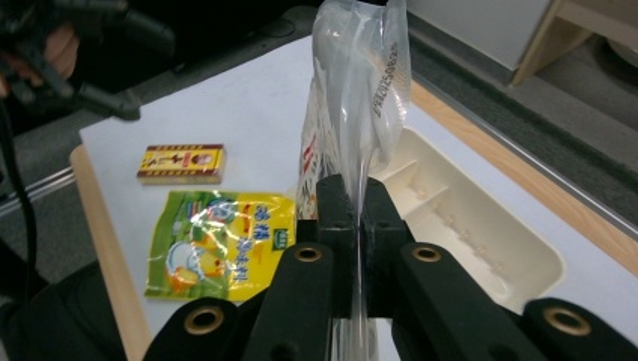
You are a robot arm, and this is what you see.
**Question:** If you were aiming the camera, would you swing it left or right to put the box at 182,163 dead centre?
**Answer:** left

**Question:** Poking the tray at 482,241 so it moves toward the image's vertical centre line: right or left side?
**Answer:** right

